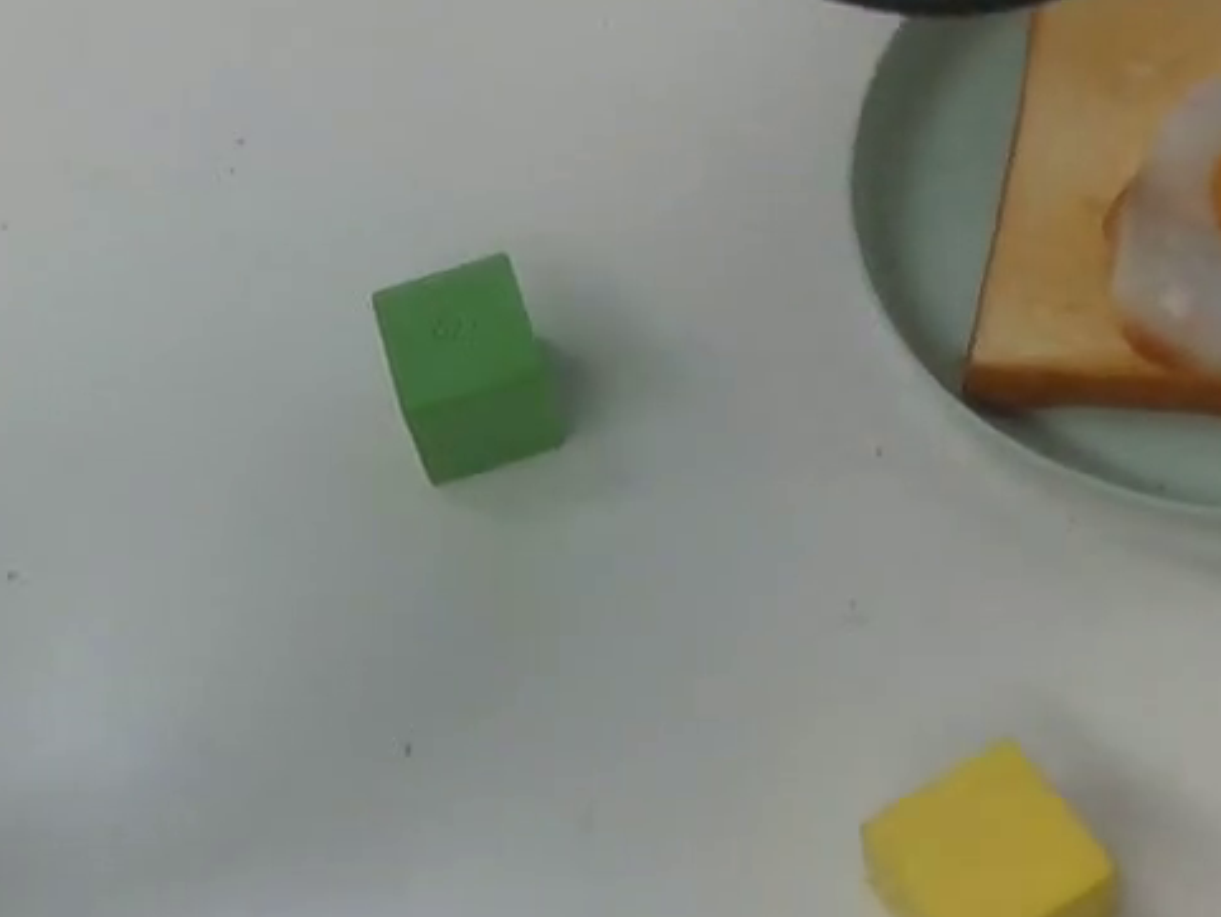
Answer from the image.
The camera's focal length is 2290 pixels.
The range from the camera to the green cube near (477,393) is 53 centimetres.
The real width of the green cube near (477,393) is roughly 3 centimetres.
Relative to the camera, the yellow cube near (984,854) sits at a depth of 45 centimetres.
